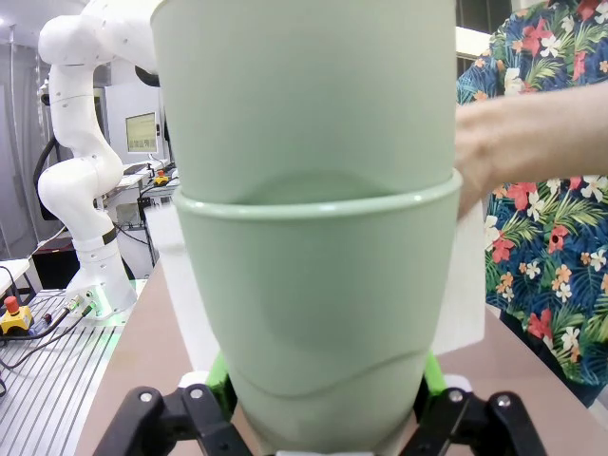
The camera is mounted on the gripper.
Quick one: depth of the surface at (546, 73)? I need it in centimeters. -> 39.6 centimeters, roughly.
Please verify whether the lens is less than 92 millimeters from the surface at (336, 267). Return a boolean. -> true
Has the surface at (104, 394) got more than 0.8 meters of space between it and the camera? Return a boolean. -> false
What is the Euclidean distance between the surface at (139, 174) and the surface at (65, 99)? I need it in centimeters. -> About 200.5 centimeters.
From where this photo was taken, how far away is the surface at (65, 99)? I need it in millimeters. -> 556 millimeters, roughly.
